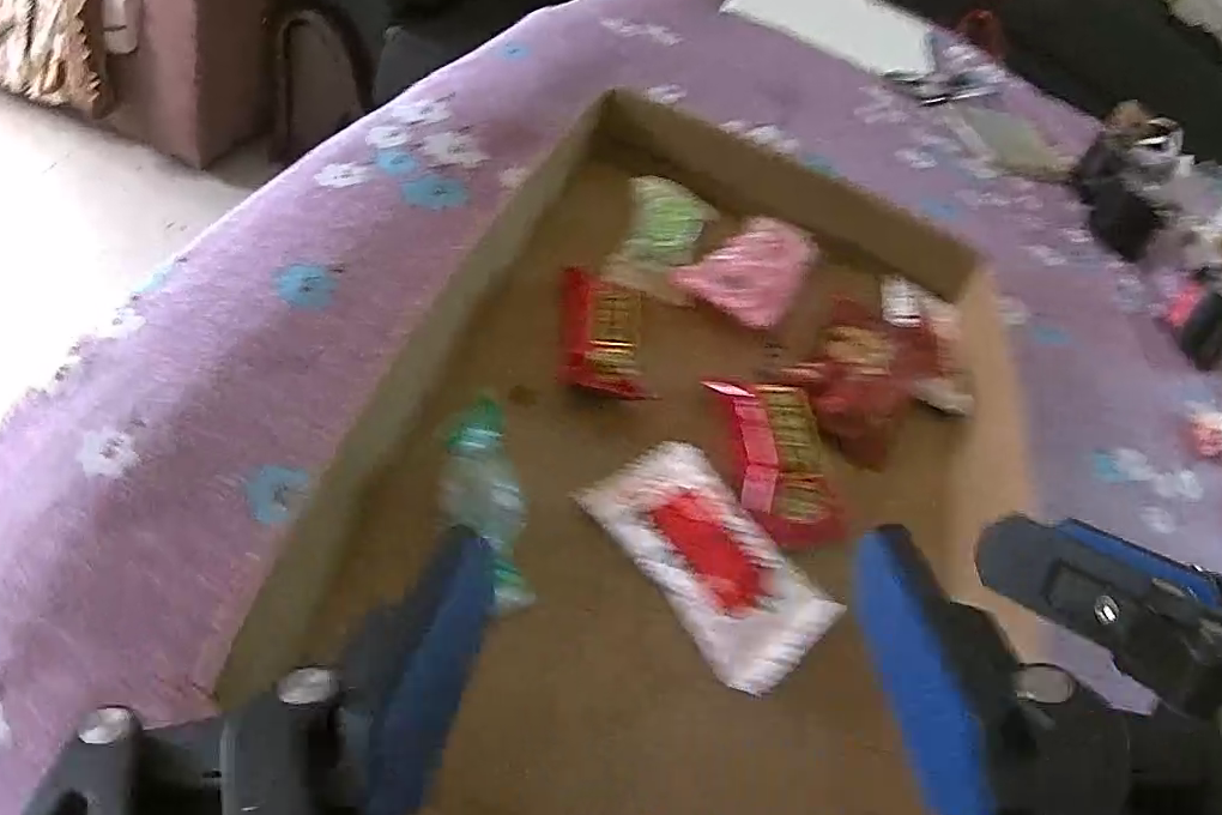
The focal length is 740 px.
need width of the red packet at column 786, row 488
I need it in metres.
approximately 0.028 metres

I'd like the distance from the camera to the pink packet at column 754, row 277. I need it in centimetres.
approximately 28.5 centimetres

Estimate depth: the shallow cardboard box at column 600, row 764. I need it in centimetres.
approximately 16.5 centimetres

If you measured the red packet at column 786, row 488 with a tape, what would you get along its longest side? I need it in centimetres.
approximately 5.5 centimetres

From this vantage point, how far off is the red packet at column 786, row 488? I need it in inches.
approximately 8.9 inches

